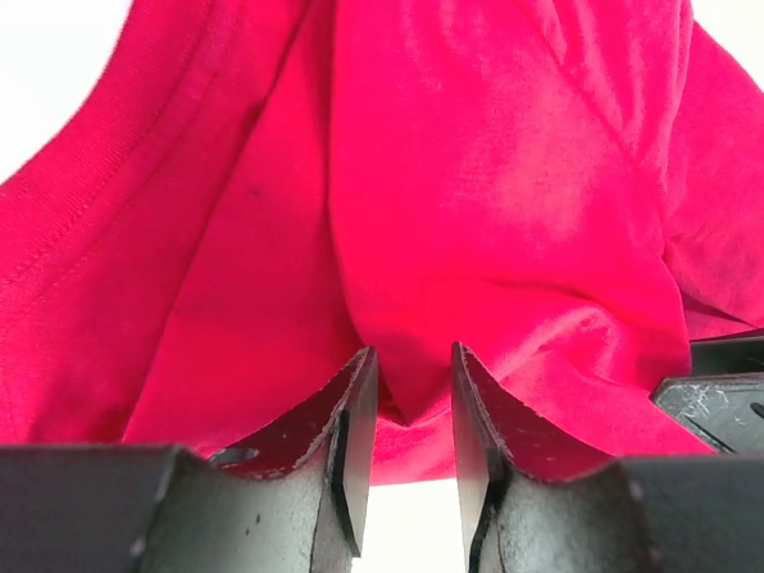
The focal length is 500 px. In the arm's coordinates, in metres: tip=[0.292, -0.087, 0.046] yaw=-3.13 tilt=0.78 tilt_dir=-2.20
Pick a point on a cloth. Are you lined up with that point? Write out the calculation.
Cloth: at (540, 176)
Going straight down, the gripper lands at: (382, 340)
Offset right in the image ≈ 0.068 m
Offset up in the image ≈ 0.050 m
Image right, in the arm's axes = (cos(yaw), sin(yaw)) = (cos(-3.13), sin(-3.13)) = (-1.000, -0.012)
Image up, in the arm's axes = (-sin(yaw), cos(yaw)) = (0.012, -1.000)
Move = offset right × image right + offset up × image up = 0.068 × (-1.000, -0.012) + 0.050 × (0.012, -1.000) = (-0.067, -0.051) m
Goal = tip + move = (0.292, -0.087) + (-0.067, -0.051) = (0.225, -0.138) m
Distance to move = √((-0.067)² + (-0.051)²) = 0.084 m
Lined up (within 0.02 m)? 0.084 ≥ 0.02, so no
